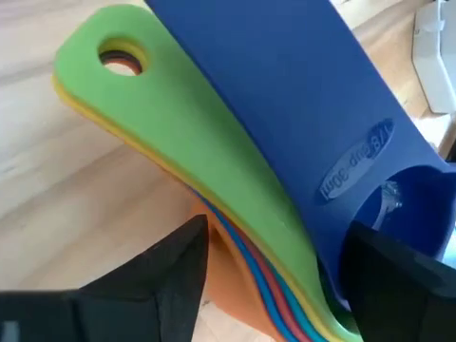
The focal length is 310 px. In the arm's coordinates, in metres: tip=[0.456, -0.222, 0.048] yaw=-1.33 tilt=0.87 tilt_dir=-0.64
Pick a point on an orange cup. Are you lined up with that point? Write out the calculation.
Orange cup: at (246, 284)
Where the gripper would land if lowered vertically: (199, 222)
Gap right in the picture ≈ -0.012 m (measured in the arm's xy plane; from this camera angle, the point appears right of the landing spot)
Gap up in the picture ≈ -0.020 m
Picture right, in the arm's axes = (cos(yaw), sin(yaw)) = (cos(-1.33), sin(-1.33)) = (0.238, -0.971)
Picture up, in the arm's axes = (-sin(yaw), cos(yaw)) = (0.971, 0.238)
Move = gap right × picture right + gap up × picture up = -0.012 × (0.238, -0.971) + (-0.020) × (0.971, 0.238) = (-0.022, 0.007) m
Goal = tip + move = (0.456, -0.222) + (-0.022, 0.007) = (0.434, -0.215) m
Length of the move = √((-0.022)² + 0.007²) = 0.023 m
Lined up (within 0.02 m)? 0.023 ≥ 0.02, so no
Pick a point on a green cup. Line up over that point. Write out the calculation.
Green cup: at (147, 90)
Where the gripper would land if lowered vertically: (199, 222)
Gap right in the picture ≈ -0.055 m
Gap up in the picture ≈ 0.029 m
Picture right, in the arm's axes = (cos(yaw), sin(yaw)) = (cos(-1.33), sin(-1.33)) = (0.238, -0.971)
Picture up, in the arm's axes = (-sin(yaw), cos(yaw)) = (0.971, 0.238)
Move = gap right × picture right + gap up × picture up = -0.055 × (0.238, -0.971) + 0.029 × (0.971, 0.238) = (0.015, 0.060) m
Goal = tip + move = (0.456, -0.222) + (0.015, 0.060) = (0.471, -0.162) m
Length of the move = √(0.015² + 0.060²) = 0.062 m
Lined up already (within 0.02 m)? 0.062 ≥ 0.02, so no
